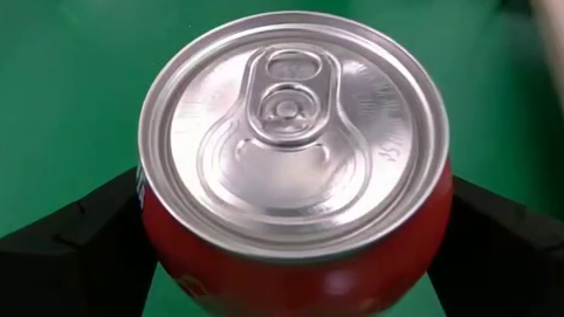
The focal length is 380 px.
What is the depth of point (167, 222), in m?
0.070
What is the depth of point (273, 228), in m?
0.065
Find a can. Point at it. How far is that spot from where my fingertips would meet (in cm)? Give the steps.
Where the fingertips would meet: at (287, 173), depth ≈ 10.9 cm
Can: at (295, 133), depth ≈ 7.3 cm
Forward = object depth − fingertip depth = 7.3 − 10.9 = -3.6 cm
Right of the fingertips ≈ -0.2 cm
Down from the fingertips ≈ -1.4 cm
Straight-line distance = √(forward² + right² + down²) = √((-3.6)² + (-0.2)² + (-1.4)²) = 3.9 cm
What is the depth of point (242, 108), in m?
0.078
